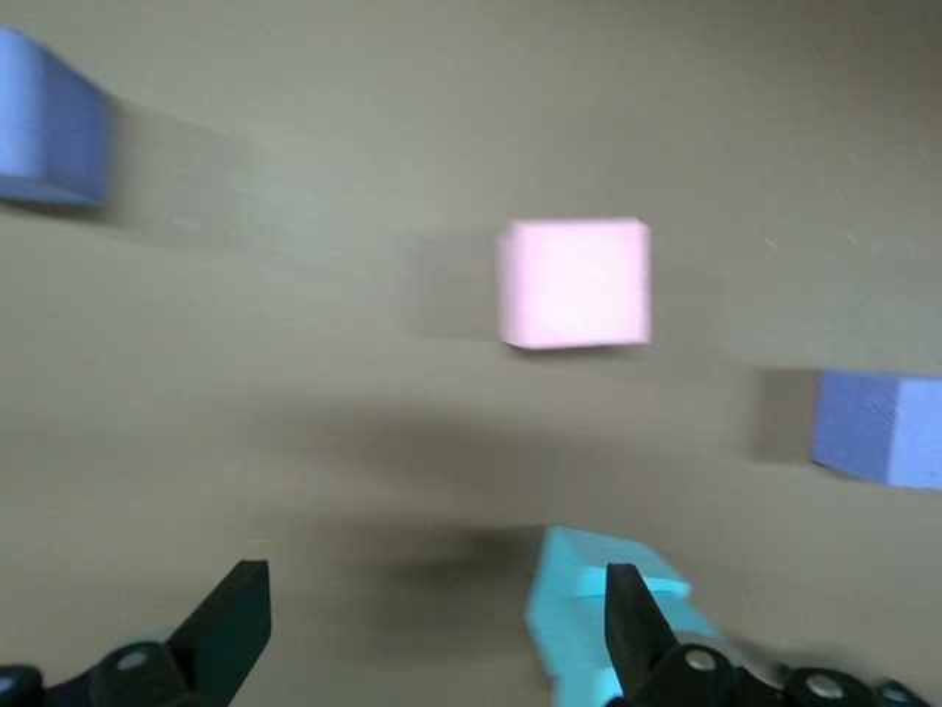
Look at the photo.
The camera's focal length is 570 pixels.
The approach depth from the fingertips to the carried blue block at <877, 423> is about 0.149m.
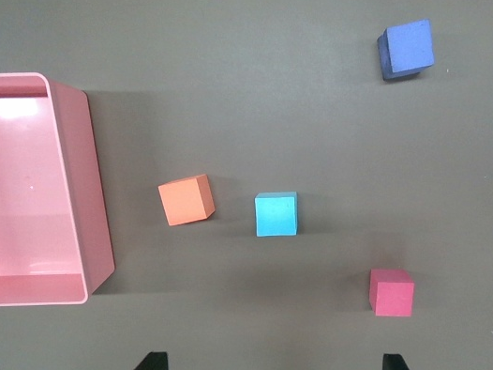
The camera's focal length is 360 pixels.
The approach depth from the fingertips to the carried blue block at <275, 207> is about 0.382m.
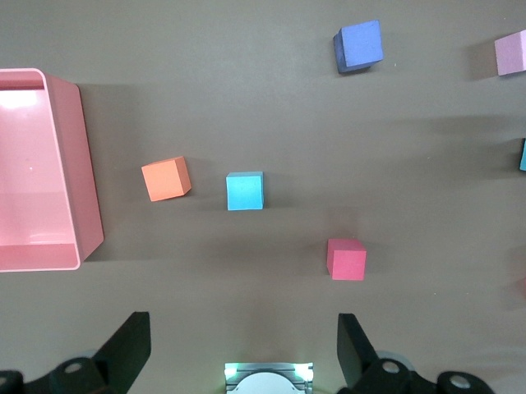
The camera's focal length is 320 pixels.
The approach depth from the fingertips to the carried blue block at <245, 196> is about 0.385m.
